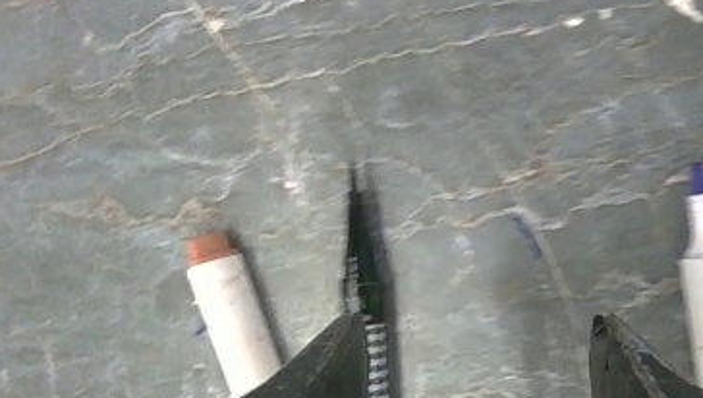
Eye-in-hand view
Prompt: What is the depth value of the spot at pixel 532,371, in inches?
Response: Depth: 7.4 inches.

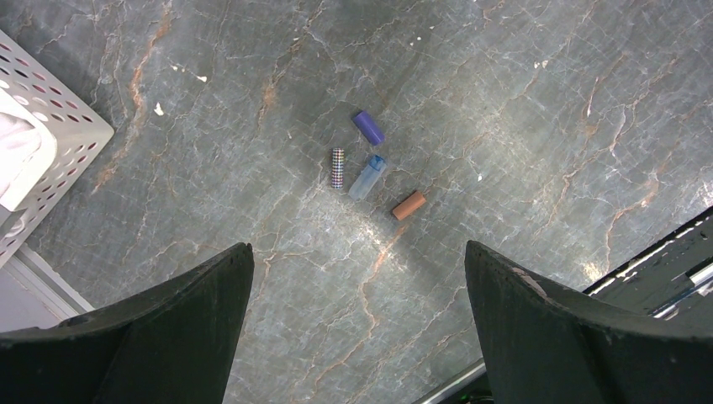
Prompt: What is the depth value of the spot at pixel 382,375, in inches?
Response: Depth: 14.9 inches.

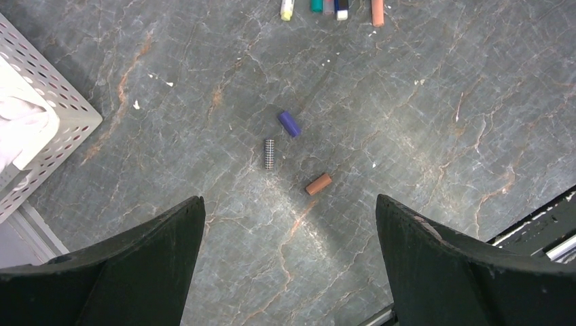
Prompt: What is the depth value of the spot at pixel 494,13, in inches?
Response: Depth: 12.9 inches.

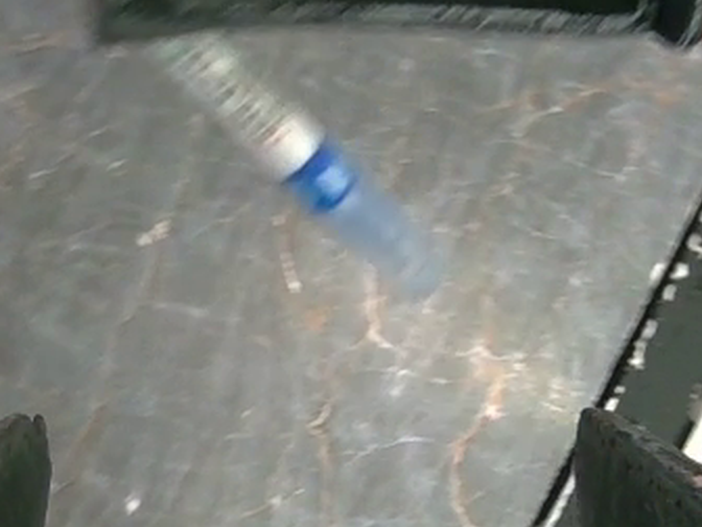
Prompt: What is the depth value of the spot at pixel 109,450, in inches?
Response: Depth: 13.8 inches.

